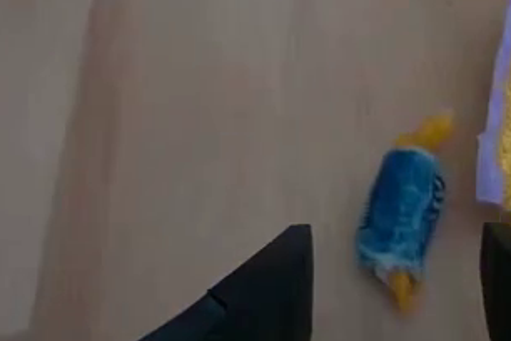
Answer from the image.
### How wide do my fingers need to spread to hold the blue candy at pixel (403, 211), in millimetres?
17 millimetres

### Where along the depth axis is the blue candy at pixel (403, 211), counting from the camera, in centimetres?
12.0 centimetres

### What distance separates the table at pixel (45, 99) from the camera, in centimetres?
15.3 centimetres

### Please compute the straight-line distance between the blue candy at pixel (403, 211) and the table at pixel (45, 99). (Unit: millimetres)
106 millimetres

